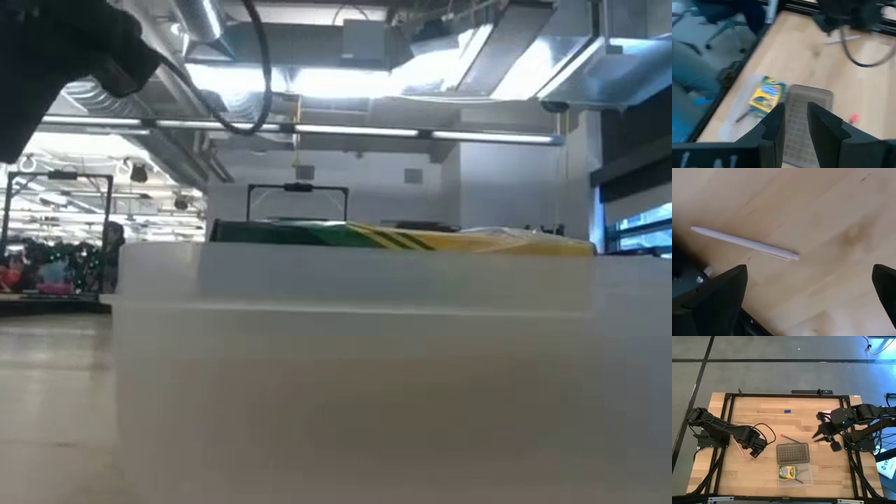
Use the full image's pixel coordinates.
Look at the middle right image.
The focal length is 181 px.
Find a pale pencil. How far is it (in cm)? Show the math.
Location: (745, 244)
Edge pixels: (690, 228), (799, 257)
Size in the image = √((799 − 690)² + (257 − 228)²) = 113 px
Actual size ≈ 14.9 cm
Distance = focal length × actual size ÷ size in the image = 181 × 14.9 ÷ 113 = 23.9 cm
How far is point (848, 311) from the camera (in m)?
0.269
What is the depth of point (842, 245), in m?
0.224
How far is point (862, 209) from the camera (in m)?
0.201
